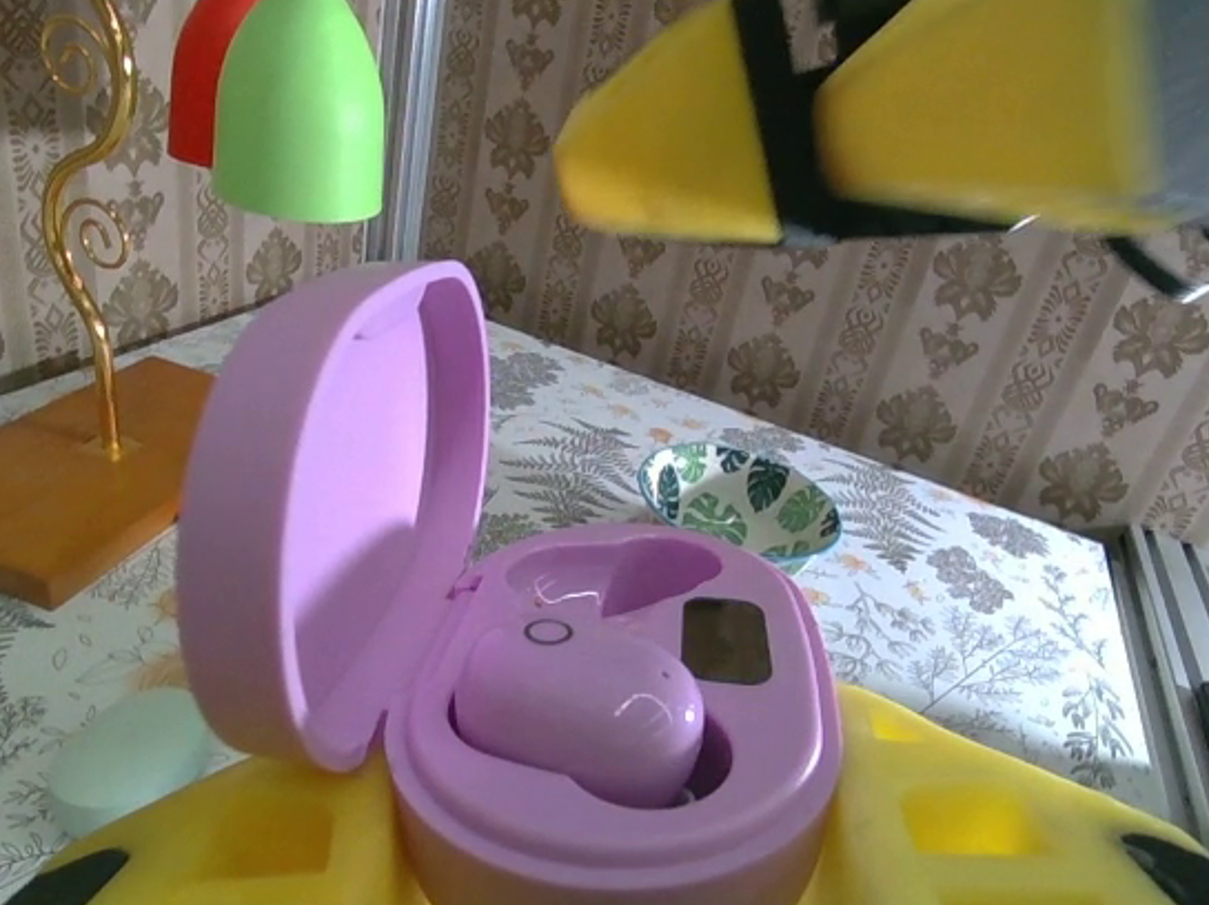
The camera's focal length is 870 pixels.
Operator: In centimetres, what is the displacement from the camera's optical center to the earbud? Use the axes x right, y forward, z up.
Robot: [-0.1, 6.6, -2.1]
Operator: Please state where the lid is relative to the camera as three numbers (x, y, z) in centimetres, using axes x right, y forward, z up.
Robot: [-2.5, 7.9, -0.5]
